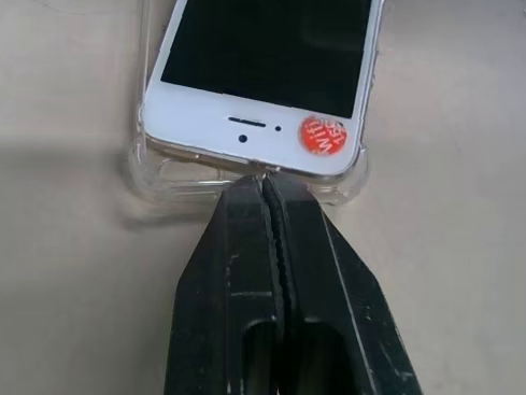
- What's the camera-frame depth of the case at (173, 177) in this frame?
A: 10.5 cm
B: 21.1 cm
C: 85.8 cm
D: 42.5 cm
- A
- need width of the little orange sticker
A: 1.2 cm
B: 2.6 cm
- A
